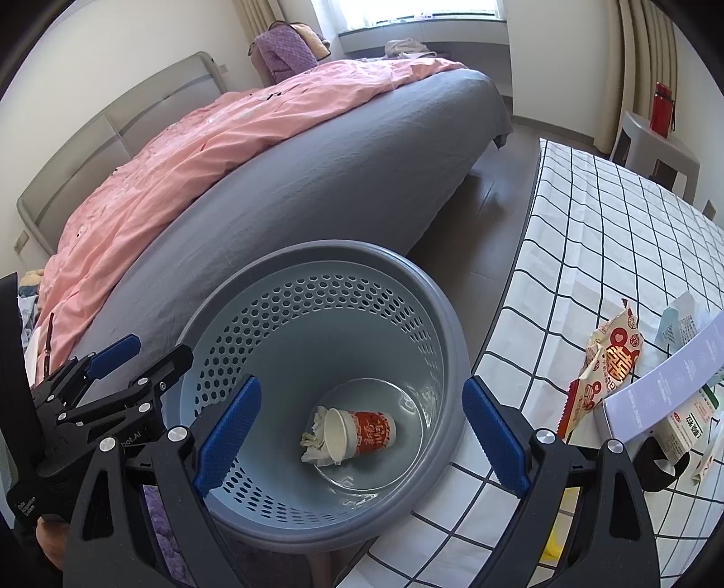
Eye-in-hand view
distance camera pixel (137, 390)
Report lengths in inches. I'd say 4.1 inches.
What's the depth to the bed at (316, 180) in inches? 14.3 inches.
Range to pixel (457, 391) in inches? Roughly 5.9 inches.
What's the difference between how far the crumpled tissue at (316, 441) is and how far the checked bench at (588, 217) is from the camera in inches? 5.6 inches.
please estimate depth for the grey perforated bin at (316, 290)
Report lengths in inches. About 11.9 inches from the camera.
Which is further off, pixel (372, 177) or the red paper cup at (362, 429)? Farther: pixel (372, 177)
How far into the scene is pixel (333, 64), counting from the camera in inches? It's roughly 35.6 inches from the lens.
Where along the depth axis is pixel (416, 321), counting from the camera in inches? Its depth is about 9.6 inches.
